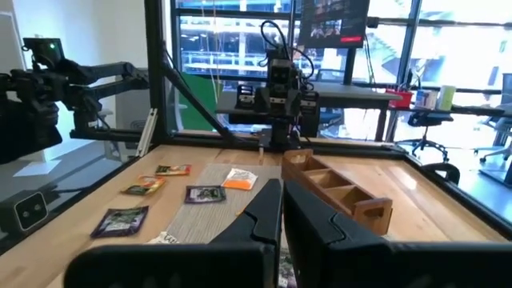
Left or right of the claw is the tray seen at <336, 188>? right
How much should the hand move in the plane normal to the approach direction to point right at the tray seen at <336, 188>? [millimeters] 119 right, 170 down
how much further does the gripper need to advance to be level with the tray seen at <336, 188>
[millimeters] 297
